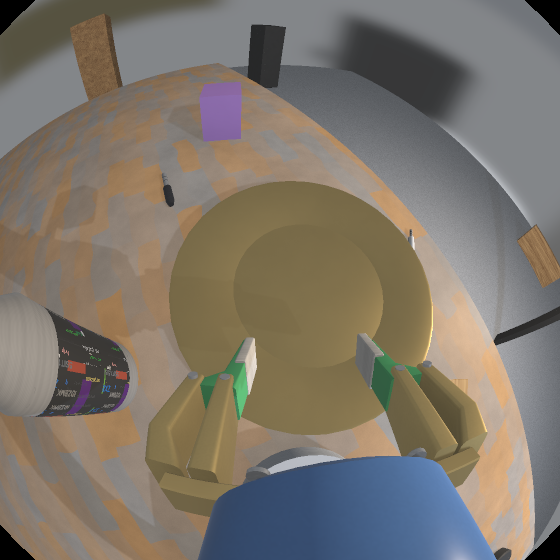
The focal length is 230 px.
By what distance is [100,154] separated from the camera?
265mm

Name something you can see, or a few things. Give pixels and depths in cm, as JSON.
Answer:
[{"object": "plate", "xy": [299, 301], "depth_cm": 19.2}, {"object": "plug", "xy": [167, 191], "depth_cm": 22.2}, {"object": "bottle", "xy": [59, 365], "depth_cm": 6.8}, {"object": "block", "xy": [221, 111], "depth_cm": 24.7}]

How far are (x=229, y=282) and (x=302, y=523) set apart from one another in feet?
0.59

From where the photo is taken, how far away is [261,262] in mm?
204

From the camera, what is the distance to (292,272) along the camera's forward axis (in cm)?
20.3

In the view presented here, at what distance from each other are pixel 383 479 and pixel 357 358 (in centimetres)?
11.8

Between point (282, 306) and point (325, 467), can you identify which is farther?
point (282, 306)

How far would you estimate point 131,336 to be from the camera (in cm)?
16.4

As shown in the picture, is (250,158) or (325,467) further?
(250,158)

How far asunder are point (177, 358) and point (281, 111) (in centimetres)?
43.2

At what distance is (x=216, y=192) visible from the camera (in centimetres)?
24.1

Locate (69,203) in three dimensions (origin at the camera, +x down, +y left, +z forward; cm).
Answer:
(-10.7, 29.5, 21.6)

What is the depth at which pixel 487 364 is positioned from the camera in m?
0.19

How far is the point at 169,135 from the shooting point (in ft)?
0.95

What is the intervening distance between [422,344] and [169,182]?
322 mm

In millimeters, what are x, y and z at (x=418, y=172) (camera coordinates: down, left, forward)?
(-1064, -1370, 1832)

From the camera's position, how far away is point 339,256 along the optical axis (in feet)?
0.71

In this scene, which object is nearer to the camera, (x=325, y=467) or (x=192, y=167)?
(x=325, y=467)
